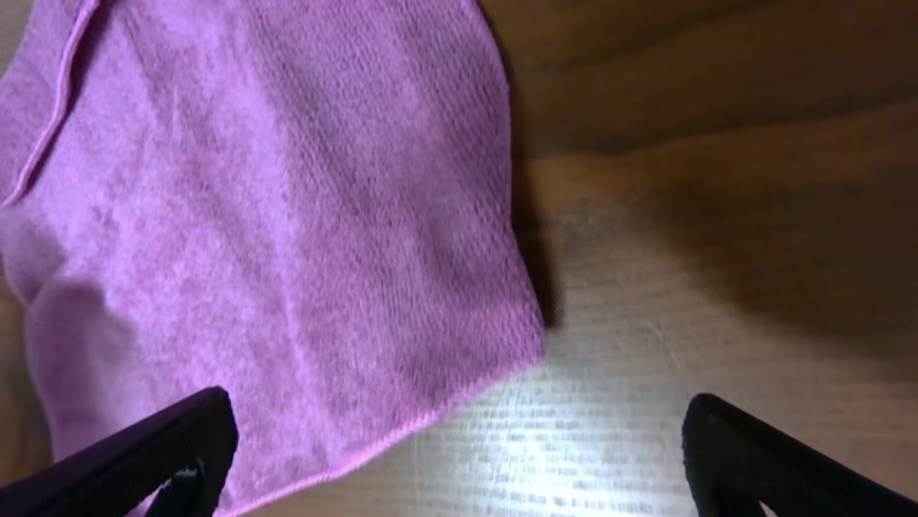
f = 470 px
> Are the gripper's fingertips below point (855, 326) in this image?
yes
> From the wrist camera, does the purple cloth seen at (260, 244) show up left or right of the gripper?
left
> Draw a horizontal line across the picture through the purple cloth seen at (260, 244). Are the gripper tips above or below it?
below
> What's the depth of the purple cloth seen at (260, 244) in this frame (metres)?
0.187
